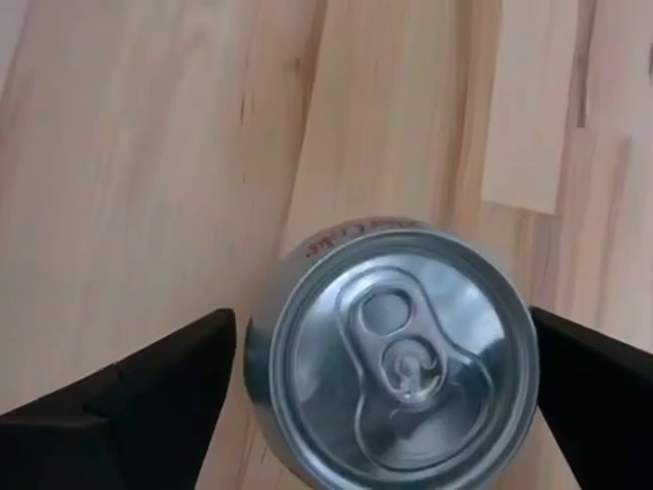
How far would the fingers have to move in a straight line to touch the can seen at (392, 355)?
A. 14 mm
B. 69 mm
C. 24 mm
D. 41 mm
C.

